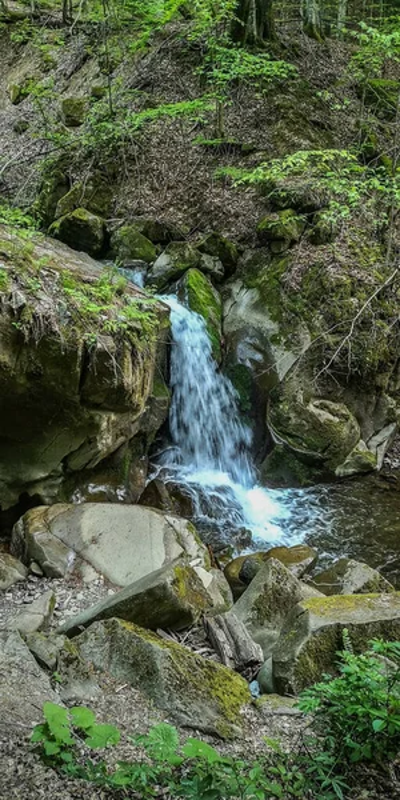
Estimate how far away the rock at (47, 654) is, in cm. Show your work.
Edges: (26, 637), (62, 649)
Actual size ≈ 23.3 cm
Apparent size = sqrt((62 - 26)^2 + (649 - 637)^2) = 38 px
Focal length ≈ 560 px
Distance from the camera = focal length * actual size / apparent size = 560 * 23.3 / 38 = 343.4 cm
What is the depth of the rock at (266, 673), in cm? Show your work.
Edges: (265, 659), (268, 694)
Actual size ≈ 24.6 cm
Apparent size = sqrt((268 - 265)^2 + (694 - 659)^2) = 35 px
Distance from the camera = focal length * actual size / apparent size = 560 * 24.6 / 35 = 393.6 cm
